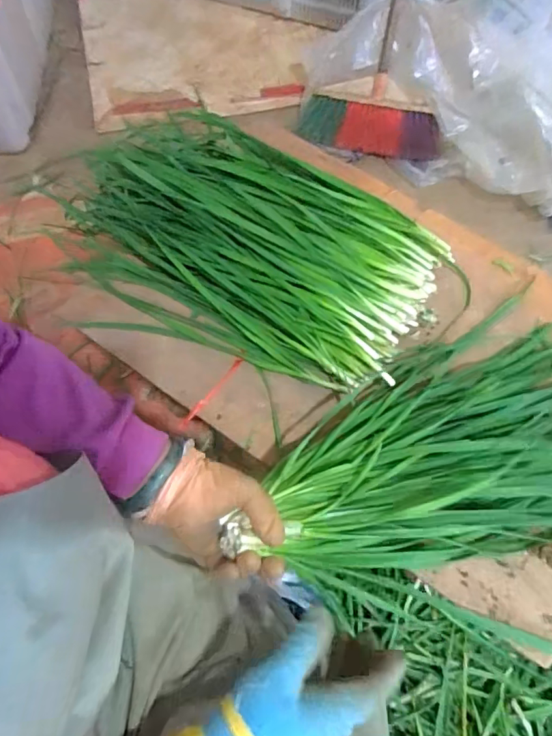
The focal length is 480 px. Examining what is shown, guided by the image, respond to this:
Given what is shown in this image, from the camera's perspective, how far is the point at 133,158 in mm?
601

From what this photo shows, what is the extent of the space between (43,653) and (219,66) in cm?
128.8

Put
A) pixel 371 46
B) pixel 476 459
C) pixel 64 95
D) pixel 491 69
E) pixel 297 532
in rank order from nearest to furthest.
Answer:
1. pixel 297 532
2. pixel 476 459
3. pixel 491 69
4. pixel 371 46
5. pixel 64 95

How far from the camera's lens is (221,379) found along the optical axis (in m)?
0.53

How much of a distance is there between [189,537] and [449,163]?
0.98 metres

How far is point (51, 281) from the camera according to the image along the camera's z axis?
2.986 feet

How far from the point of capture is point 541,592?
45.8 centimetres

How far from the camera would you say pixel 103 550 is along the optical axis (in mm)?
302

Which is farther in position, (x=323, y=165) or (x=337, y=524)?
(x=323, y=165)

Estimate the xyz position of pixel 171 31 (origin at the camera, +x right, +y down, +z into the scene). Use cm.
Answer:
(-26.8, -86.5, 121.7)

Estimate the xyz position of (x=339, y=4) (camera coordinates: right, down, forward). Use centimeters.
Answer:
(15.5, -88.4, 113.4)

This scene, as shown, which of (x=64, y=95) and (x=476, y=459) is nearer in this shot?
(x=476, y=459)

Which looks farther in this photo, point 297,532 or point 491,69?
point 491,69

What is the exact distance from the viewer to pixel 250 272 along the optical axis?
1.733 feet

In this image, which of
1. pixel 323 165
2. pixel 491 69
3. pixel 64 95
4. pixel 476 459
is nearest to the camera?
pixel 476 459

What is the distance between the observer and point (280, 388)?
527 millimetres

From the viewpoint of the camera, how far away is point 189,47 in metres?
1.21

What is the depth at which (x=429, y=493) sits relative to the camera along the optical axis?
1.406 ft

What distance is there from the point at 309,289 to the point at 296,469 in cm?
19.5

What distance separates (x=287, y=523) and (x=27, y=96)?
1052 mm

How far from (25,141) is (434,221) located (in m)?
0.92

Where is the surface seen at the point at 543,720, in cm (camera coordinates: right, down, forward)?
(36.7, 48.3, 65.3)

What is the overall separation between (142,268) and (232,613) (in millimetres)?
385
